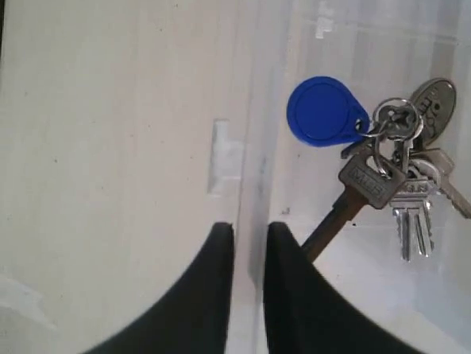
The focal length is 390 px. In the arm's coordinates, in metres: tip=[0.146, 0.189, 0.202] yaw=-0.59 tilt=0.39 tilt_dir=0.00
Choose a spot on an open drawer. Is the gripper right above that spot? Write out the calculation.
Open drawer: pixel (247, 68)
Where the gripper would land: (165, 150)
Error right in the picture: about 0.066 m
Error up in the picture: about 0.067 m
Picture right, in the arm's axes = (cos(yaw), sin(yaw)) = (cos(-0.59), sin(-0.59)) = (0.831, -0.556)
Picture up, in the arm's axes = (-sin(yaw), cos(yaw)) = (0.556, 0.831)
Move = error right * picture right + error up * picture up = 0.066 * (0.831, -0.556) + 0.067 * (0.556, 0.831) = (0.092, 0.019) m
Goal = tip + move = (0.146, 0.189) + (0.092, 0.019) = (0.238, 0.208) m
Length of the move = sqrt(0.092^2 + 0.019^2) = 0.094 m
Lined up (within 0.02 m)? 0.094 >= 0.02, so no
